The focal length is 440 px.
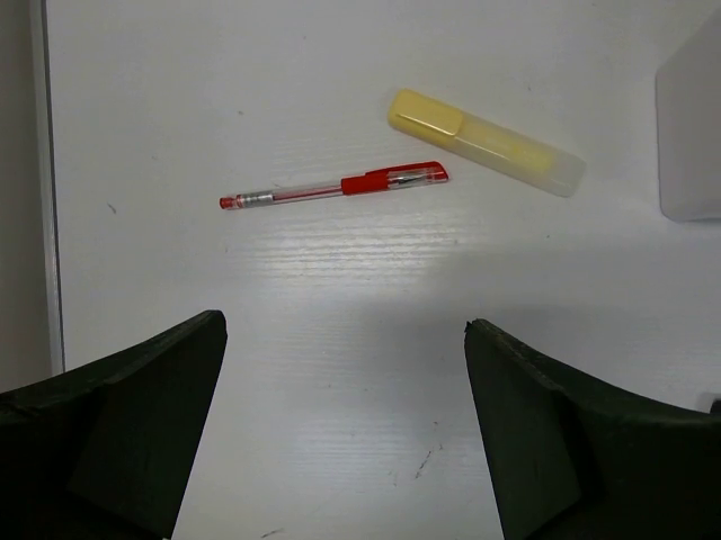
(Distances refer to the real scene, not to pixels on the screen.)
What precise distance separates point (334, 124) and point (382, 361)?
0.156 meters

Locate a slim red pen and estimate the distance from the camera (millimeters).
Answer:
(339, 187), 286 millimeters

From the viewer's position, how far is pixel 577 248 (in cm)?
25.9

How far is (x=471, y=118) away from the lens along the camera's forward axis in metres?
0.265

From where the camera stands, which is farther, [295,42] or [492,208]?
[295,42]

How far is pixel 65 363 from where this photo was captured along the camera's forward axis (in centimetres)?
33.1

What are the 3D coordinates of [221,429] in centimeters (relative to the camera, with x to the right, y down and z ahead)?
(-9.7, 10.8, 30.6)

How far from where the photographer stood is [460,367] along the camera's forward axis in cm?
27.4

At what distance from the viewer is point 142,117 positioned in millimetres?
313

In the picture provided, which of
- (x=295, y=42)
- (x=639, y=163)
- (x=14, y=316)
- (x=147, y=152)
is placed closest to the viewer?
(x=639, y=163)

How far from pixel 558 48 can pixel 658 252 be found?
13.3 centimetres

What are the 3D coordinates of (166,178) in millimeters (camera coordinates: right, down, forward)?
(-137, -68, 310)

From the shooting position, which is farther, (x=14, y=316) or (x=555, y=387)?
(x=14, y=316)

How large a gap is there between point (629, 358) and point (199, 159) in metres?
0.301

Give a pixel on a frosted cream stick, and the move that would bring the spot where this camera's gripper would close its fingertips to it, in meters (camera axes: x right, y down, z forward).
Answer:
(487, 145), offset (0.081, -0.092, 0.111)

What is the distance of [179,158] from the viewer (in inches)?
12.12

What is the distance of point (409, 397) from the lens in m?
0.280

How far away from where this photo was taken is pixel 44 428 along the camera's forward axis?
6.6 centimetres

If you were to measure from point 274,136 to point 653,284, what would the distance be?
25.0cm
